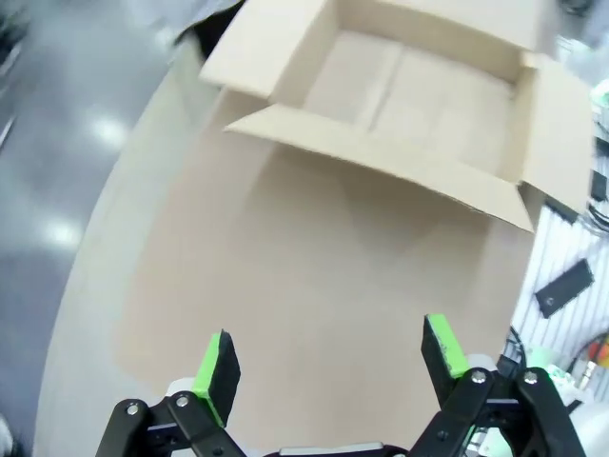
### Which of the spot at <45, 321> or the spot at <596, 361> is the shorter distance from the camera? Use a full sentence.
Of the spot at <45, 321> and the spot at <596, 361>, nearest the camera position is the spot at <596, 361>.

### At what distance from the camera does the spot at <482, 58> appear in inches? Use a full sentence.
The spot at <482, 58> appears at a camera distance of 19.5 inches.

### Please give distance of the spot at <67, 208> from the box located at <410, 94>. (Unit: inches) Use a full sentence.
The segment joining the spot at <67, 208> and the box located at <410, 94> has a length of 61.1 inches.

